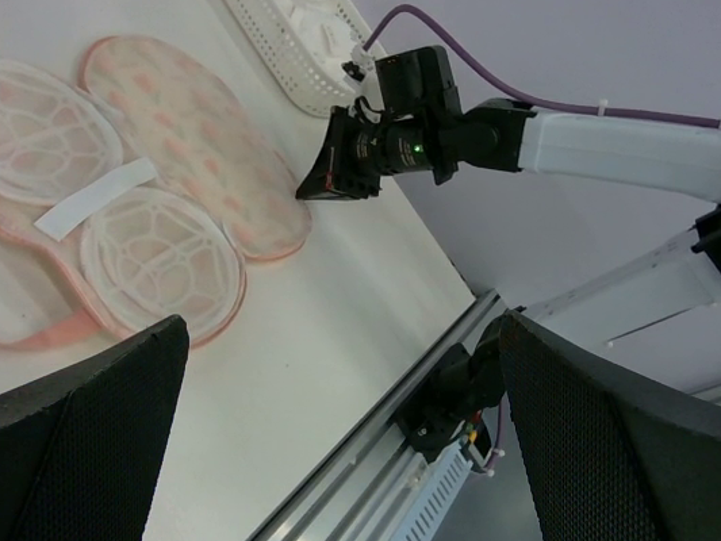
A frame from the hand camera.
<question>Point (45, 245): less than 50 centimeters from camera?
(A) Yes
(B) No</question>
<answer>A</answer>
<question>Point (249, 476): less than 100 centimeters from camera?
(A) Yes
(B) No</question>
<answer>A</answer>
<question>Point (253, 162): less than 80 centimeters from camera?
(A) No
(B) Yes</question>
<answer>B</answer>
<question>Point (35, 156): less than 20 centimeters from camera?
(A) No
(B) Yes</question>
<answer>A</answer>
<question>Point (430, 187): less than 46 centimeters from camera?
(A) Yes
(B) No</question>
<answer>B</answer>
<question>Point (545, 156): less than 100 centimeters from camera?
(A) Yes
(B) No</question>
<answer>A</answer>
